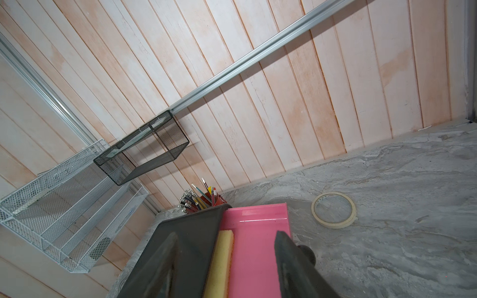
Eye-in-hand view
distance, fingertips to the pale foam strip	0.21m
